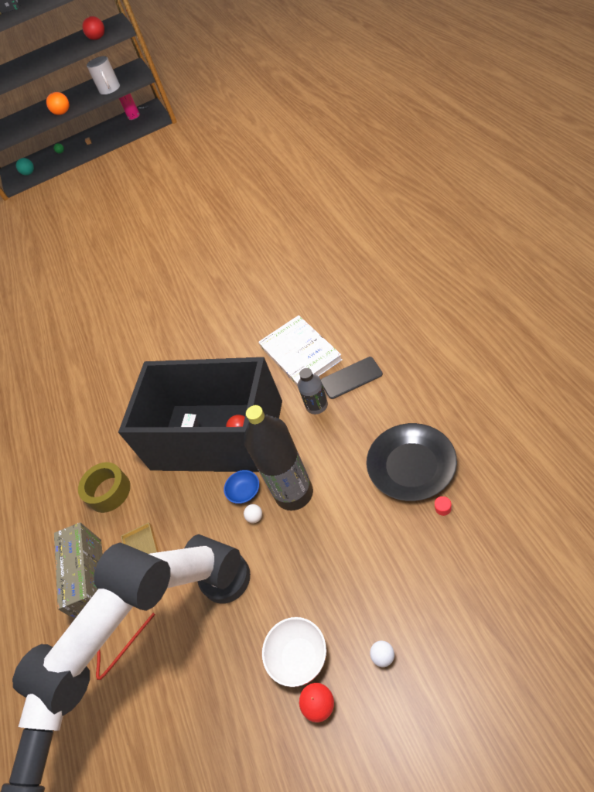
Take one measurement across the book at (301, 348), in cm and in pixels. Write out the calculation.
Real size ≈ 13.6 cm
Edge pixels: (281, 368), (318, 333)
Apparent size = √((318 − 281)² + (368 − 333)²) = 51 px
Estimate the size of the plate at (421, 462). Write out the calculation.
Real size ≈ 18.8 cm
Edge pixels: (366, 462), (456, 462)
Apparent size = 456 − 366 = 90 px
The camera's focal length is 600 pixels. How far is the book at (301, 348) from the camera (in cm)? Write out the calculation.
Distance from the camera = focal length × real size ÷ apparent size = 600 × 13.6 ÷ 51 = 160.0 cm
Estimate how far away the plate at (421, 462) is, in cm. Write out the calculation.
Distance from the camera = focal length × real size ÷ apparent size = 600 × 18.8 ÷ 90 = 125.3 cm
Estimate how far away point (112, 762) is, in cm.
107.1
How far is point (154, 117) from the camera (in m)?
2.517
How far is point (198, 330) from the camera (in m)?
1.692
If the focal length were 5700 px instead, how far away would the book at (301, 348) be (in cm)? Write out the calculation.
Distance from the camera = focal length × real size ÷ apparent size = 5700 × 13.6 ÷ 51 = 1520.0 cm
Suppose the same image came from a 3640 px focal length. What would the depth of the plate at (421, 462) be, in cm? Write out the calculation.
Distance from the camera = focal length × real size ÷ apparent size = 3640 × 18.8 ÷ 90 = 760.4 cm
